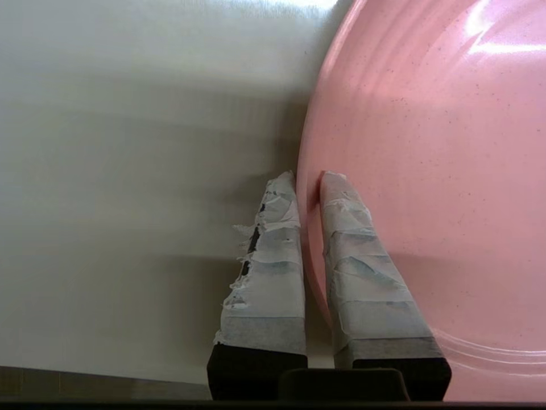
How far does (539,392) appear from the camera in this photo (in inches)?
6.20

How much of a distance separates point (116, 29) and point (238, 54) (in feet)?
0.118

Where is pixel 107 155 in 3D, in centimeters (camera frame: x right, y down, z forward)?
(-5.5, -1.6, 12.2)

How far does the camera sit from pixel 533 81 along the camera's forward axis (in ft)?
0.438

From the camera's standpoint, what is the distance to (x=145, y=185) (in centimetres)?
12.6

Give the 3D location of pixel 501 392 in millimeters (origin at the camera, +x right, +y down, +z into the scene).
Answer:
(101, 82, 157)

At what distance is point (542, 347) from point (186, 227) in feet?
0.545

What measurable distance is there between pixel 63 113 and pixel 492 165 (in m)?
0.156

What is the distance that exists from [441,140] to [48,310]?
16.7 cm

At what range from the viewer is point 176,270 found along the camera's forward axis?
0.457 feet

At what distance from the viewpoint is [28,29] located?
107 millimetres

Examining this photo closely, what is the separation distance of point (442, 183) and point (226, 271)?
0.302 feet

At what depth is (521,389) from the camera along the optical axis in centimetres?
15.8

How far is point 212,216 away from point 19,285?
8.0 cm

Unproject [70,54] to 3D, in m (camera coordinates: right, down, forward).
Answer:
(-0.061, -0.045, 0.110)

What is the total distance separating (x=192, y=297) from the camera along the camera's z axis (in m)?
0.145

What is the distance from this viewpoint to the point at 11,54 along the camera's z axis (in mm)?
110

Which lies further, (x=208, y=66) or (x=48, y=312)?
(x=48, y=312)

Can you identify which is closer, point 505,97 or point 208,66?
point 208,66

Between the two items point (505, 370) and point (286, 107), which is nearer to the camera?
point (286, 107)

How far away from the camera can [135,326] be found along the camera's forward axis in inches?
5.87
